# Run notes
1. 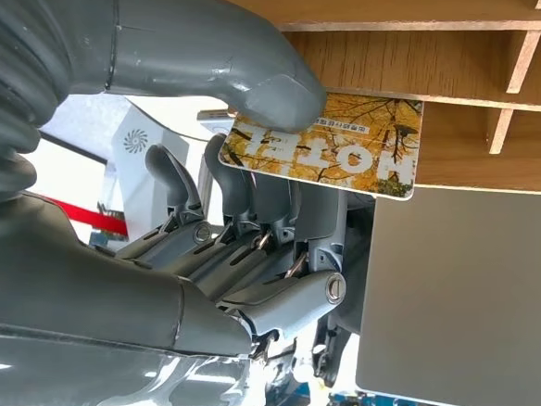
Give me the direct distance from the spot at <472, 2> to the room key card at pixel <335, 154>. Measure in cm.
5.6 cm

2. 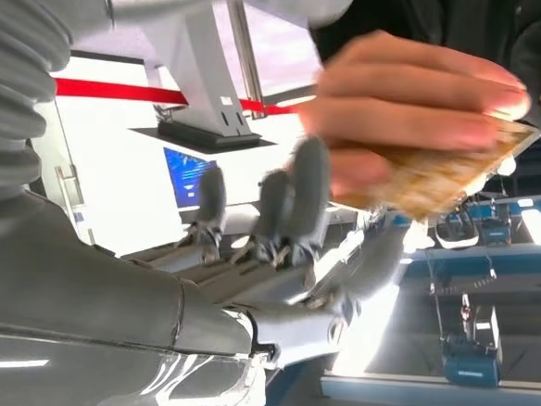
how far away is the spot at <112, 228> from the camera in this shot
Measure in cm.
Looks like 282.9 cm.

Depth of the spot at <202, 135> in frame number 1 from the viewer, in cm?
The spot at <202, 135> in frame number 1 sits about 58.9 cm away.

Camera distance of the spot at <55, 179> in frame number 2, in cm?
270.2 cm, roughly.

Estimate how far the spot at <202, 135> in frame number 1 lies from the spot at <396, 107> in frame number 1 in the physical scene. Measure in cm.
Best guess: 48.7 cm.

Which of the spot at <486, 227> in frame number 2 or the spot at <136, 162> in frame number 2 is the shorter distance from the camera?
I'd say the spot at <136, 162> in frame number 2.

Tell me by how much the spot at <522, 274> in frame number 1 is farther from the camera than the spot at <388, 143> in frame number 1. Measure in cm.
Depth difference is 15.1 cm.

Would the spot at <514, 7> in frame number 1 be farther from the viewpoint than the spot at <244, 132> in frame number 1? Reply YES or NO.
NO

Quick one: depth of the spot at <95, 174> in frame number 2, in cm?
It's 277.7 cm away.

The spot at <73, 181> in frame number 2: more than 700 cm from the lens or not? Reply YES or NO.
NO

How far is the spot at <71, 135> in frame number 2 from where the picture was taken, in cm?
Around 268.3 cm.

